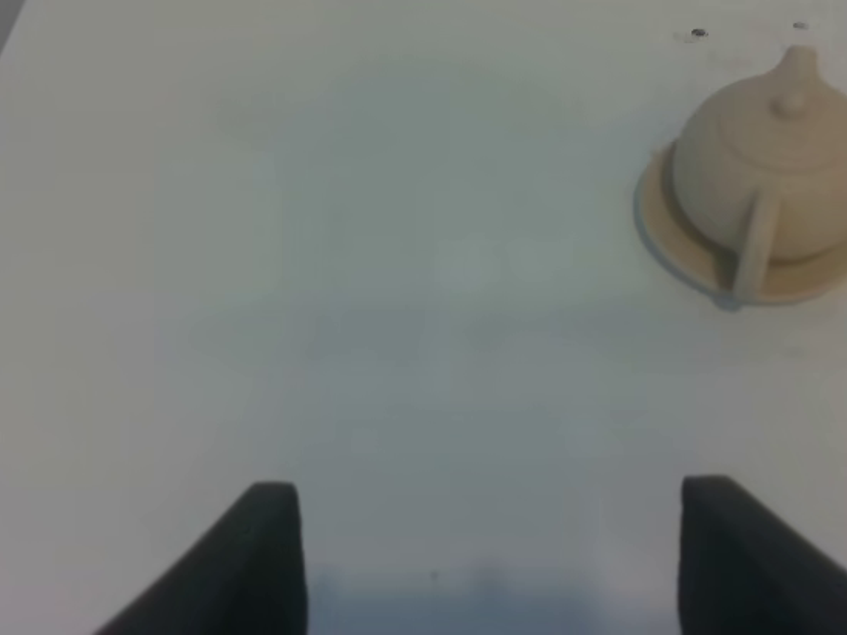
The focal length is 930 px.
- the tan teapot seen at (x=773, y=173) approach-axis distance ahead of gripper: 0.277 m.
- the tan teapot seen at (x=773, y=173) L-R distance from jaws: Right 0.131 m.
